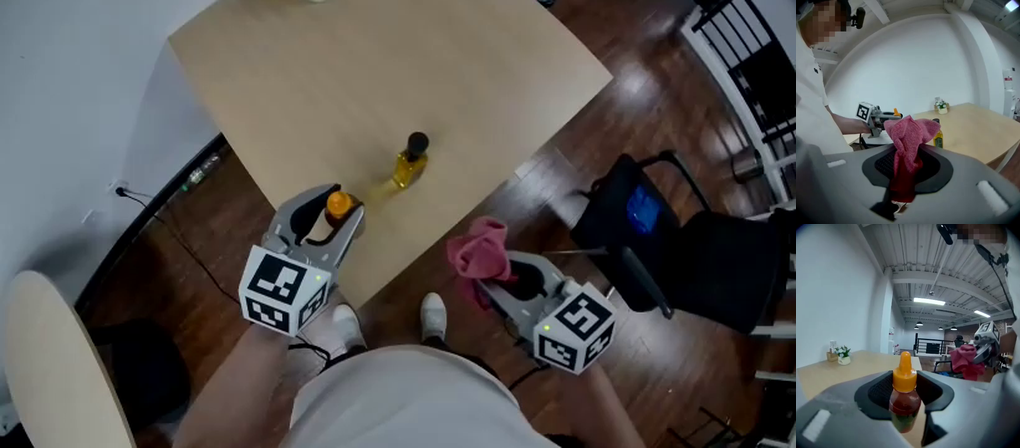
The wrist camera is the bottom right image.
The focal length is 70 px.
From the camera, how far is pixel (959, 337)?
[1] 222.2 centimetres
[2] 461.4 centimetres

1

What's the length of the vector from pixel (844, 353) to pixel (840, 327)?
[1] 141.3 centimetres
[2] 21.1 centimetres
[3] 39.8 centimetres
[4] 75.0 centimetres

3

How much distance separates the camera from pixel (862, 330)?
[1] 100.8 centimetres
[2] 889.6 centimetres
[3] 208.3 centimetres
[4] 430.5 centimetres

1

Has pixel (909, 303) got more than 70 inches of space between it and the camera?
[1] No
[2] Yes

2

